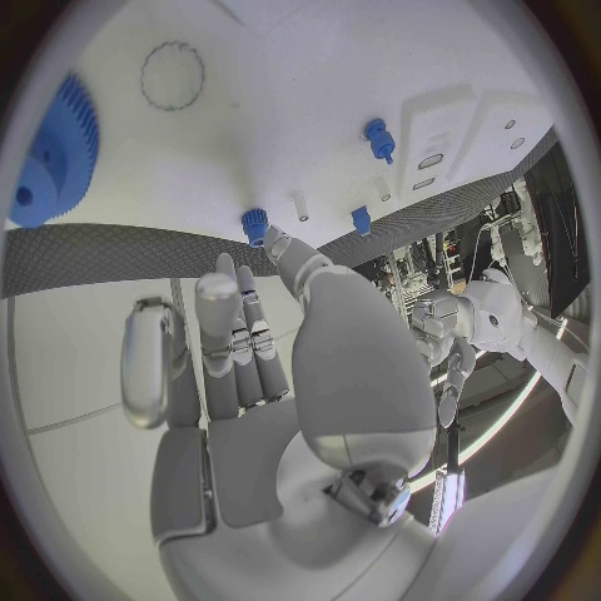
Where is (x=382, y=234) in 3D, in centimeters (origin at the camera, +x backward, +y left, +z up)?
(-31.6, -18.5, 11.1)

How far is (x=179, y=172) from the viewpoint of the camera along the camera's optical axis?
0.068 m

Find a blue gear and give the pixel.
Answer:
(56, 150)

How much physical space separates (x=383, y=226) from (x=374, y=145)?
0.225 metres

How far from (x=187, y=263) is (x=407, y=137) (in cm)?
23.4

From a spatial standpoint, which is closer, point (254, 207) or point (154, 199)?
point (154, 199)

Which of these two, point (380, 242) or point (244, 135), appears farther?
point (380, 242)

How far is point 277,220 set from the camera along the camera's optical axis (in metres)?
0.157

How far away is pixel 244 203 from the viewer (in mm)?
117

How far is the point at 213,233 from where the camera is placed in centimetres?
13.8

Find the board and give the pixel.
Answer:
(289, 75)

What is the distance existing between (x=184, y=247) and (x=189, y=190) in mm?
79

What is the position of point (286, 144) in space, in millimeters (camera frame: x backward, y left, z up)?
(-79, 5, 70)

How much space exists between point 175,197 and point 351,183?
0.134 metres

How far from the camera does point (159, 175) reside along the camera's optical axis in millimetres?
63

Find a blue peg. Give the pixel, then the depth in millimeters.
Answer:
(256,226), 127 millimeters

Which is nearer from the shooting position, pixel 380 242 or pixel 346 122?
pixel 346 122

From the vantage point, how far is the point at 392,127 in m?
0.074

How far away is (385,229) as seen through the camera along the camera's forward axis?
0.947 feet

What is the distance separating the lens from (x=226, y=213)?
0.392ft
